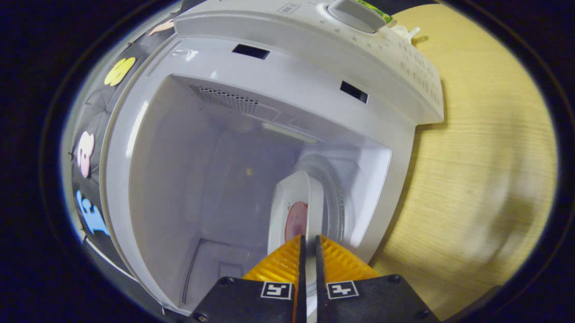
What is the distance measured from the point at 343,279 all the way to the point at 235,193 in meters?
0.30

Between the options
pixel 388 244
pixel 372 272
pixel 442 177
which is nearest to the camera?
pixel 372 272

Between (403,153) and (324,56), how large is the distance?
0.11 m

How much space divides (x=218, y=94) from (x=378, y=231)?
18.7 centimetres

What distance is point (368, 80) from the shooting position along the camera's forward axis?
0.09 m

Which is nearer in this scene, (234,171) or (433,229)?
(433,229)

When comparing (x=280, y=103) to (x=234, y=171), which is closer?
(x=280, y=103)

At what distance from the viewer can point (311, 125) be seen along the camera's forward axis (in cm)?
12.7

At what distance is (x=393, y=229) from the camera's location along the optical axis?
11.8 centimetres

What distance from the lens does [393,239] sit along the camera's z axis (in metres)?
0.11

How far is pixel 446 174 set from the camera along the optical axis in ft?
0.28

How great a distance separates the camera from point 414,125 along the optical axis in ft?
0.40

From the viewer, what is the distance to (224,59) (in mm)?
78

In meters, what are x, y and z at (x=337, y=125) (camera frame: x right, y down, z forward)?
(0.033, -0.028, 0.105)

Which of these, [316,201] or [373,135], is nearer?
[373,135]

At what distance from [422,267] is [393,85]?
0.16 m

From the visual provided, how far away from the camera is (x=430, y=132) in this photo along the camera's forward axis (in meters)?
0.11

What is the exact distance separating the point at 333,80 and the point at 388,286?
0.14 meters

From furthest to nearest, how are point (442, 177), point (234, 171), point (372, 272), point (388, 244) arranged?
1. point (234, 171)
2. point (388, 244)
3. point (442, 177)
4. point (372, 272)

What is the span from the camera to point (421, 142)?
0.12 metres

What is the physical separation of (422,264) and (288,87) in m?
0.18

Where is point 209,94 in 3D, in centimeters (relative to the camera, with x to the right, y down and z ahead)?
(-6.2, -6.0, 10.9)

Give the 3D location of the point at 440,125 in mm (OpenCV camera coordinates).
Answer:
(137, -41, 100)
